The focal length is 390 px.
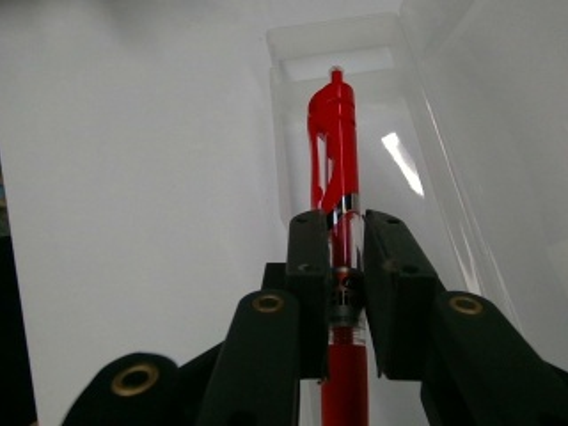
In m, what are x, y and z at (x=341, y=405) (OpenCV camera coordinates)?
(0.012, 0.041, 0.082)

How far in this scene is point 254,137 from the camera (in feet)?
0.665

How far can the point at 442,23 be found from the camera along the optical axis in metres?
0.225

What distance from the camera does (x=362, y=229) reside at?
0.330ft

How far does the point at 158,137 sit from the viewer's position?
8.31 inches

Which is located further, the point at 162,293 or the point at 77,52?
the point at 77,52

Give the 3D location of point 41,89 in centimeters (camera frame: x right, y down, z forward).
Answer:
(-14.7, -7.5, 24.1)

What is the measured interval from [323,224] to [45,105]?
21.6cm

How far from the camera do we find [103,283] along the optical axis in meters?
0.175

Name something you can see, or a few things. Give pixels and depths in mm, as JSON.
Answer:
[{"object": "red pen", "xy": [334, 151], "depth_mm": 111}]

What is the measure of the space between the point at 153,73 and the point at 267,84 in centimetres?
7.2

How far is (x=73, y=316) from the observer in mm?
169

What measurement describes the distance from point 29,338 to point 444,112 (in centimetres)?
21.8

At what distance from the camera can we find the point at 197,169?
0.197 meters

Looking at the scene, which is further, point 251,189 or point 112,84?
point 112,84

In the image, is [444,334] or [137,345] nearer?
[444,334]

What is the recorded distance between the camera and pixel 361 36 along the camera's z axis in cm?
22.7

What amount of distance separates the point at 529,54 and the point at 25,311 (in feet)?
0.928
